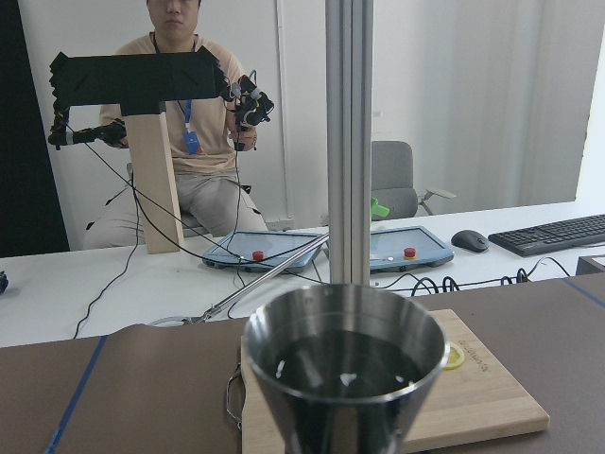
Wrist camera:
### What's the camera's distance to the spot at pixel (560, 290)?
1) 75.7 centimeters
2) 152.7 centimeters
1)

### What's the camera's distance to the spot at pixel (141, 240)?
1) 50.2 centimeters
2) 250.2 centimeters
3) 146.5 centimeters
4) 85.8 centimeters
3)

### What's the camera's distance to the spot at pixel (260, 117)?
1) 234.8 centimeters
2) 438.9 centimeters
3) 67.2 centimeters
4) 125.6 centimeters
4)

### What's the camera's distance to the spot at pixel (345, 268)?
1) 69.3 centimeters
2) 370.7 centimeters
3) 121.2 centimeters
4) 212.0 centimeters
1)

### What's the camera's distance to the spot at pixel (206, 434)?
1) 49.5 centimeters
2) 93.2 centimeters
1)

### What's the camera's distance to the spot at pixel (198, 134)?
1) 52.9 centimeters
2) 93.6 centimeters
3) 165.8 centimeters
3)

